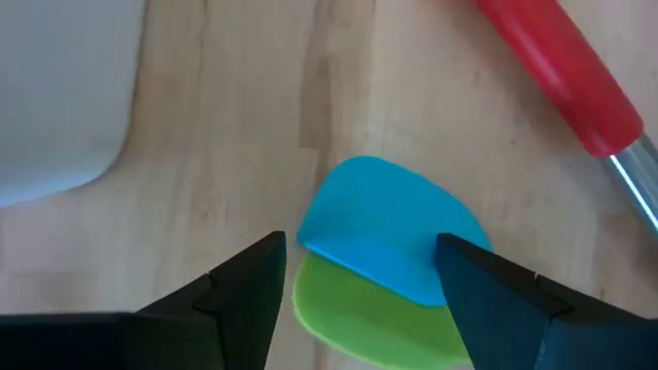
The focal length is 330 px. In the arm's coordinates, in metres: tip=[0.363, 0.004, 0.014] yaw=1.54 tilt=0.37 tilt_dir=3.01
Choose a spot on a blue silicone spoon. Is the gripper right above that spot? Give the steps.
Blue silicone spoon: pixel (391, 231)
Spot straight below the gripper: (362, 246)
Gap right in the image ≈ 0.009 m
Gap up in the image ≈ 0.005 m
Image right, in the arm's axes = (cos(yaw), sin(yaw)) = (cos(1.54), sin(1.54)) = (0.031, 1.000)
Image up, in the arm's axes = (-sin(yaw), cos(yaw)) = (-1.000, 0.031)
Move = gap right · image right + gap up · image up = 0.009 · (0.031, 1.000) + 0.005 · (-1.000, 0.031) = (-0.005, 0.009) m
Target = tip + move = (0.363, 0.004) + (-0.005, 0.009) = (0.358, 0.013) m
Distance to move = √((-0.005)² + 0.009²) = 0.010 m
Lined up (within 0.02 m)? 0.010 < 0.02, so yes
